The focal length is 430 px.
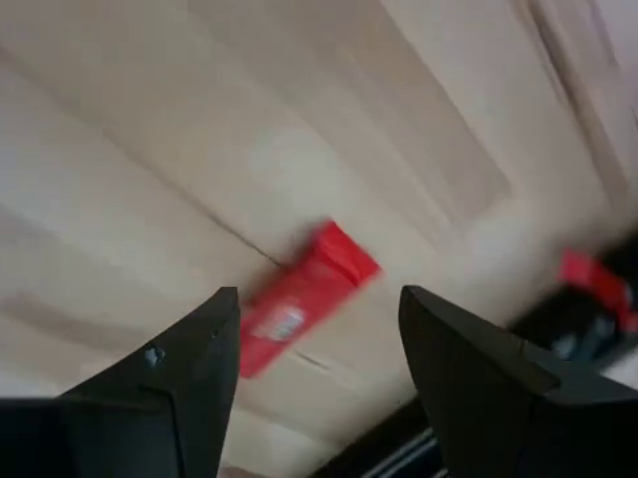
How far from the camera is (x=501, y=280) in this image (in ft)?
0.761

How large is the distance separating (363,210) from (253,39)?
8.1 cm

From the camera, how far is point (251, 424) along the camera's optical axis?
0.816 feet

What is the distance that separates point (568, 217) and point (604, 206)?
1.9 cm

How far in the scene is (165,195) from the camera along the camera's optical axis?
15.8 cm

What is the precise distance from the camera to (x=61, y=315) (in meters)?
0.175

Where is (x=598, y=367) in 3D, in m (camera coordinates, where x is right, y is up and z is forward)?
(0.158, -0.073, 0.255)

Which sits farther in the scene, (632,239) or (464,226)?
(632,239)

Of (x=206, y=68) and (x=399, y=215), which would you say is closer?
(x=206, y=68)

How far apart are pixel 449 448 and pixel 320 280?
104mm

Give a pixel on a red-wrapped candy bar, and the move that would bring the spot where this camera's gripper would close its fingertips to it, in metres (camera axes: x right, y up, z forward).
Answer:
[305, 299], offset (-0.010, -0.008, 0.077)

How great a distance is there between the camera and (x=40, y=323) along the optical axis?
0.572ft

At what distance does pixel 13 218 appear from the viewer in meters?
0.147

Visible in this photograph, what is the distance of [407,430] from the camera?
27.5 centimetres

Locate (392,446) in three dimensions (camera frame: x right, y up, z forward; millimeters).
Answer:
(46, -131, 276)

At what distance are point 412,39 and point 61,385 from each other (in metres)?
0.212

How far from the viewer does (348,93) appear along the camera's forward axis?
155 millimetres

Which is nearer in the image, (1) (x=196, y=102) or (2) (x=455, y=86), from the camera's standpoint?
(1) (x=196, y=102)
